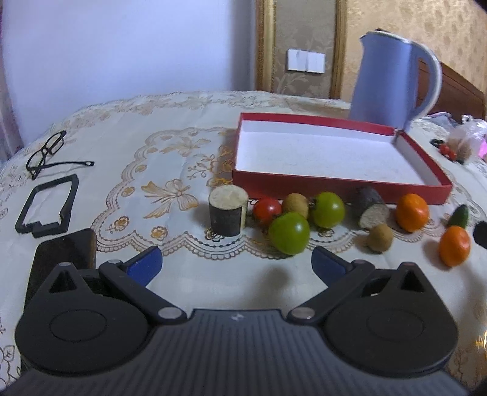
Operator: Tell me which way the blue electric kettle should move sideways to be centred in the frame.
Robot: left
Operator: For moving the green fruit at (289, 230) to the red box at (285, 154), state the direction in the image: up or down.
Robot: up
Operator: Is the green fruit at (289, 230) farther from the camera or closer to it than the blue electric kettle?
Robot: closer
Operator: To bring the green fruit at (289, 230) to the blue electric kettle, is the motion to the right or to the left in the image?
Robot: right
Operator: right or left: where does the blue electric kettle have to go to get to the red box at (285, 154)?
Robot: left
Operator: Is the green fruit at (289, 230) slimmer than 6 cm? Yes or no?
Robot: Yes
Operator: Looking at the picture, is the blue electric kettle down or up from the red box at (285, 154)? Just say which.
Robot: up
